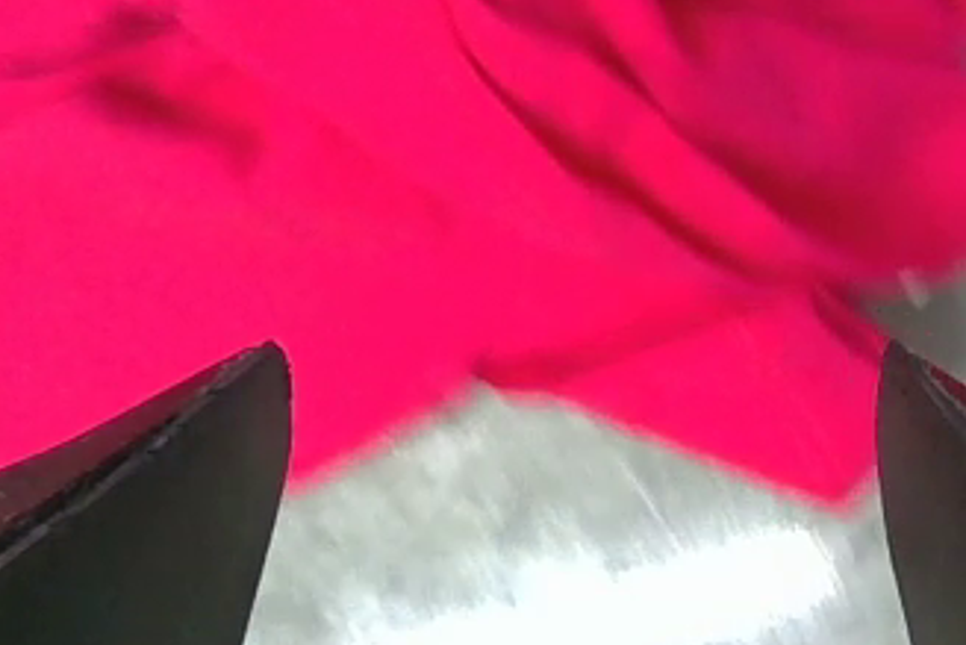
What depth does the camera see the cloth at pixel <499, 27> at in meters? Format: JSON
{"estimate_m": 0.203}
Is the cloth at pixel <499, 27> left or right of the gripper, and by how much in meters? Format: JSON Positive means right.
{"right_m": -0.016}
